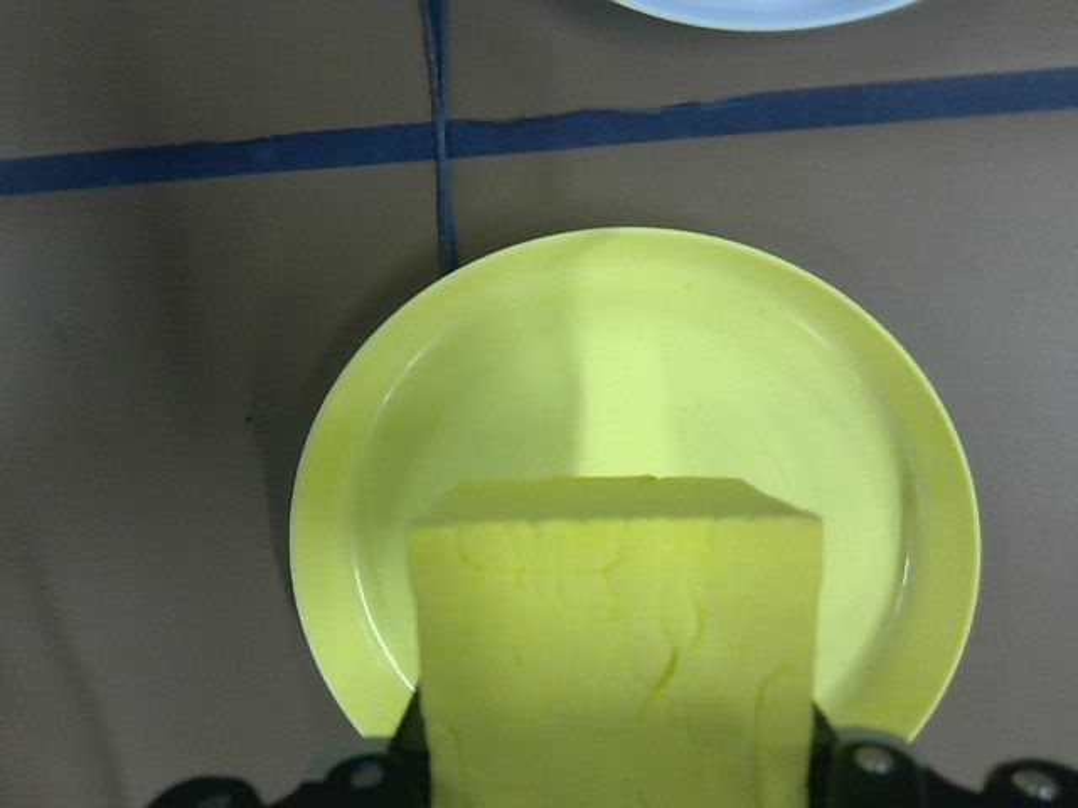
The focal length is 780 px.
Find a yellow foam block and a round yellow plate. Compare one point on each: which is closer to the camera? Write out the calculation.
Yellow foam block: at (615, 647), depth: about 11.5 cm
Round yellow plate: at (507, 372), depth: about 22.4 cm
Comparison: 11.5 < 22.4
Closer: yellow foam block
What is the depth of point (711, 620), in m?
0.114
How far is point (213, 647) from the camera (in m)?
0.258
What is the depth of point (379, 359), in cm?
22.2
